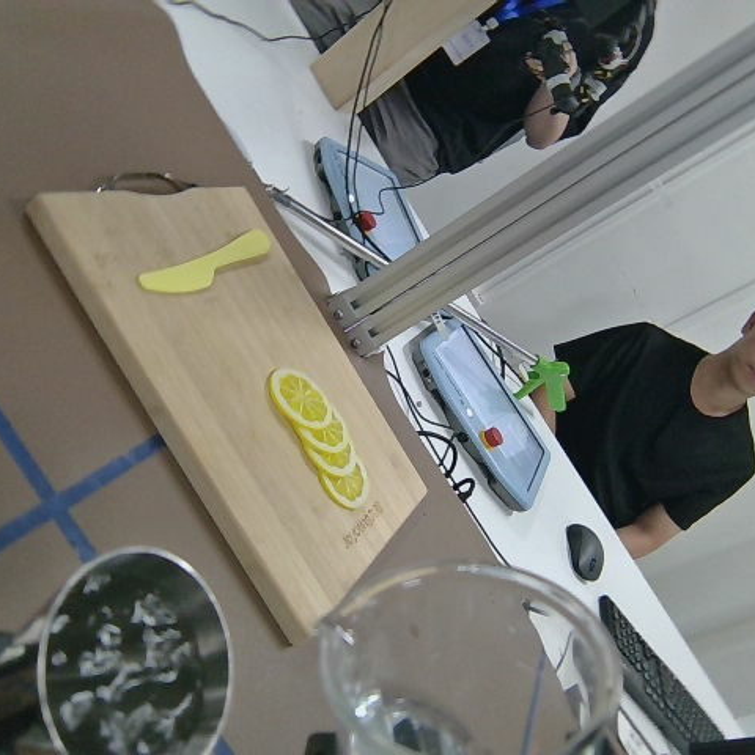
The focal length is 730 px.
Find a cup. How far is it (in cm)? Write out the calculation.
Pixel: (450, 659)
Endpoints: (320, 659), (617, 659)
Size in pixels = 617 - 320 = 297 px
Real size ≈ 5.2 cm
Depth = focal length × real size / size in pixels = 730 × 5.2 / 297 = 12.8 cm
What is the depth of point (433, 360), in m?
1.10
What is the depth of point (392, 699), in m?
0.13
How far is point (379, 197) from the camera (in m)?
1.27
